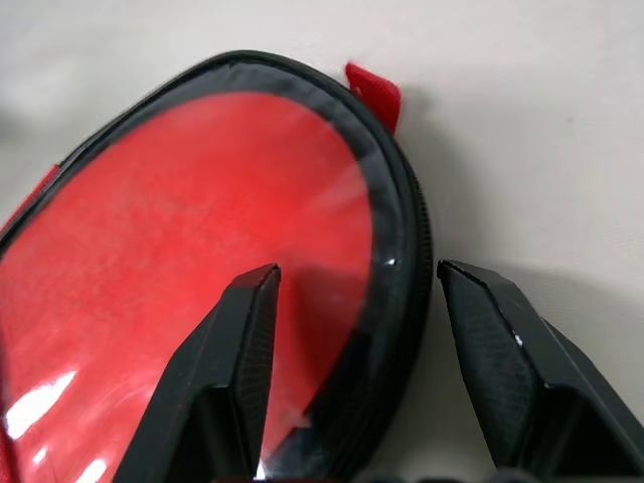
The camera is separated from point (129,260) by 15 cm.
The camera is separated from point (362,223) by 10 cm.
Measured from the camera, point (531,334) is 7 cm away.
